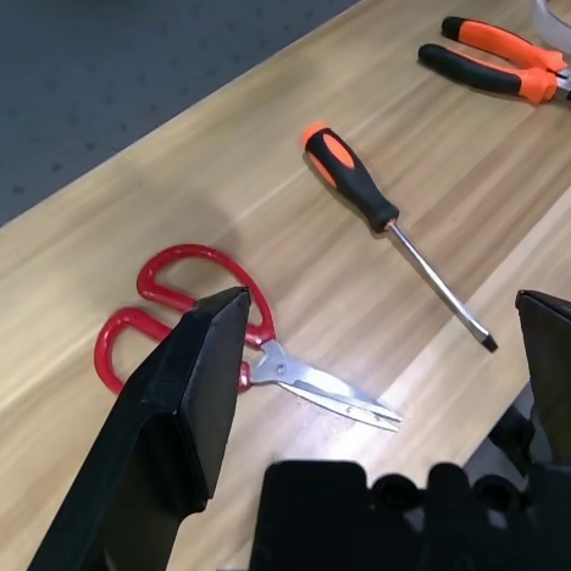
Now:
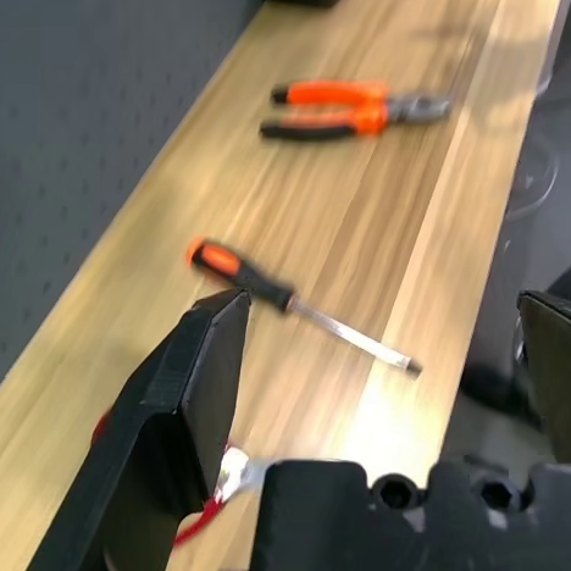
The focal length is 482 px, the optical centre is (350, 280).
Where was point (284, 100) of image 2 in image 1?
[454, 33]
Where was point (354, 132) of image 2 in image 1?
[515, 91]
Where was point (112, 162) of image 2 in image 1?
[266, 16]
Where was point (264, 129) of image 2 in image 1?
[422, 53]
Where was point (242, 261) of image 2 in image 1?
[356, 164]
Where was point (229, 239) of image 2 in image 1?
[351, 139]
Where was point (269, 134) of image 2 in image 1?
[425, 59]
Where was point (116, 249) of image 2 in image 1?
[232, 103]
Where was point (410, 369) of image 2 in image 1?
[484, 344]
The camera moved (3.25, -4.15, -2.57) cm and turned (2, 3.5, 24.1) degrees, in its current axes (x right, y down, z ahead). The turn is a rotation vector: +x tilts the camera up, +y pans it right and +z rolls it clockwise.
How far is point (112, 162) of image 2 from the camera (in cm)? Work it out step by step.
Same point in image 1: (266, 16)
Lens distortion: small
Without the rotation = (266, 16) rotated by (-2, -3.5, -24.1) degrees = (140, 95)
Shift in y = 95 − 162 = -67 px
Pixels from centre = 95 − 280 = -185 px
Depth = (focal length × move down − pixels from centre × move ahead) ÷ shift = (482 × (-4.15) − (-185) × (-2.57)) ÷ (-67) = (-2000.3 − 475.45) ÷ (-67) = -2475.75 ÷ (-67) = 37.0 cm
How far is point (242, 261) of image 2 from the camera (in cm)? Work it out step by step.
Same point in image 1: (356, 164)
Lens distortion: small
Without the rotation = (356, 164) rotated by (-2, -3.5, -24.1) degrees = (283, 194)
Shift in y = 194 − 261 = -67 px
Pixels from centre = 194 − 280 = -86 px
Depth = (focal length × move down − pixels from centre × move ahead) ÷ shift = (482 × (-4.15) − (-86) × (-2.57)) ÷ (-67) = (-2000.3 − 221.02) ÷ (-67) = -2221.32 ÷ (-67) = 33.2 cm
